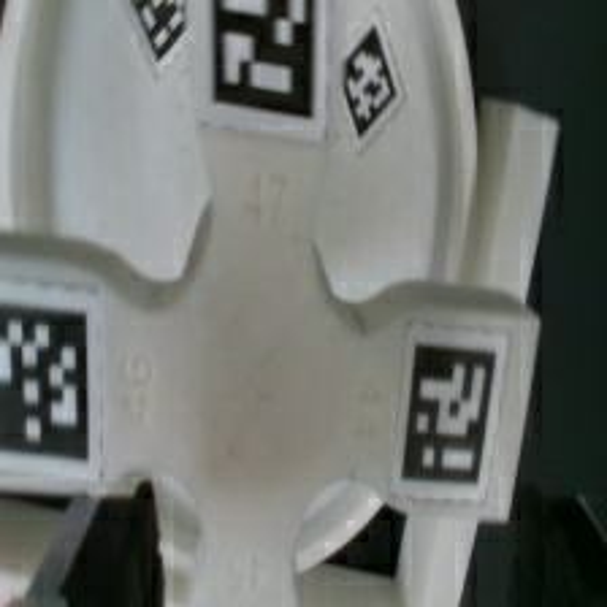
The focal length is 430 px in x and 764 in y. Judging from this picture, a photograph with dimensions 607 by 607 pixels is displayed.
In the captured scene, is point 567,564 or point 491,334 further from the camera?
point 491,334

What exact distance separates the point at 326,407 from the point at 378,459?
0.049 ft

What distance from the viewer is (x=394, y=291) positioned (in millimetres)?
99

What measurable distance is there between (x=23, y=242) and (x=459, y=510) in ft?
0.341

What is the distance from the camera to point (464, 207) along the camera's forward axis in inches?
7.76

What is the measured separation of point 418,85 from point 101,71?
0.138 metres

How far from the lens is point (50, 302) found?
85 mm

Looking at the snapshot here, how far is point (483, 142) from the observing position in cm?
19.8

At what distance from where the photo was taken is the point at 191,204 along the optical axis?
0.632ft

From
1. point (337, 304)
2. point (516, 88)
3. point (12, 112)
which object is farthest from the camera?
point (516, 88)

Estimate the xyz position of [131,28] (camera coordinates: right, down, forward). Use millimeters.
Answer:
(-73, -63, 178)

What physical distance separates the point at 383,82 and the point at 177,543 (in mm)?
156

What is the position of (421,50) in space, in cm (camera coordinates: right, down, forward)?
(5.1, -6.3, 19.5)

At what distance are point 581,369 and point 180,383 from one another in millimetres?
232

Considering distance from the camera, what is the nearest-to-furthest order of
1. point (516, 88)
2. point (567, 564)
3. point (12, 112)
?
1. point (567, 564)
2. point (12, 112)
3. point (516, 88)

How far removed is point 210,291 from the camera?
0.286ft

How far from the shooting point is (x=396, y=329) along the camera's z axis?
0.095m

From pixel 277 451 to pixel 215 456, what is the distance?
0.045 ft

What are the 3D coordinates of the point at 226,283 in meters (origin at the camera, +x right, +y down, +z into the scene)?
(-0.017, -0.002, 0.087)

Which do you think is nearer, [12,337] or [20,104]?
[12,337]

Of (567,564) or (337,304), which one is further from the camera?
(337,304)

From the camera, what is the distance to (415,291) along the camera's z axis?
0.099 meters

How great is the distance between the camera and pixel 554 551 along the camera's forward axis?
0.239 feet
